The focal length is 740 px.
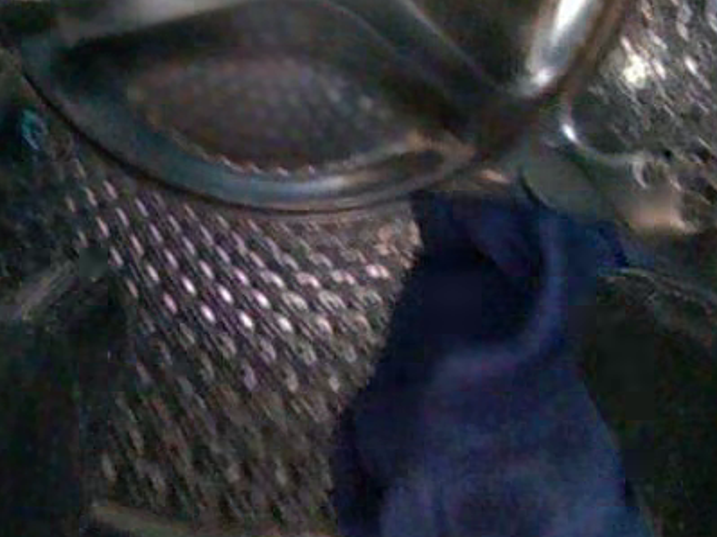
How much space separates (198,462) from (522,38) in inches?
15.58

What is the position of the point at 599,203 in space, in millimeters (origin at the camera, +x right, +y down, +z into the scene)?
(172, -47, 534)

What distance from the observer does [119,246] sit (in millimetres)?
534

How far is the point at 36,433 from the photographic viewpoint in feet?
0.225

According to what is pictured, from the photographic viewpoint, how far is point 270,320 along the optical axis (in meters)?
0.534

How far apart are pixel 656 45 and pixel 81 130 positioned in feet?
1.414

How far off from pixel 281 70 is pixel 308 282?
0.549 feet

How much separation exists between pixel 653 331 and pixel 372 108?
532 mm

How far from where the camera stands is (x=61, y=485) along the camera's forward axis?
0.075m

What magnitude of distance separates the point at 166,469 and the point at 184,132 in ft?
0.925

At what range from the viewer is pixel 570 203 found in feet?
1.733

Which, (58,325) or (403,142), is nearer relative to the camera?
(58,325)

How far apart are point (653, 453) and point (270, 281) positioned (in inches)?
19.41

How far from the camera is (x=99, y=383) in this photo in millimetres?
86

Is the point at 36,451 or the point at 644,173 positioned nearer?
the point at 36,451

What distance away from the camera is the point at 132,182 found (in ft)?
1.896

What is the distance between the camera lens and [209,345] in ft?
1.636

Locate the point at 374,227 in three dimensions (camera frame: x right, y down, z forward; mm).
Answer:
(13, -35, 629)

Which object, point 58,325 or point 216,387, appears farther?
point 216,387

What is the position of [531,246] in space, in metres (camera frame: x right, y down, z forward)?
(0.065, -0.008, 0.283)

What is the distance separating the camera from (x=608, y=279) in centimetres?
9.9
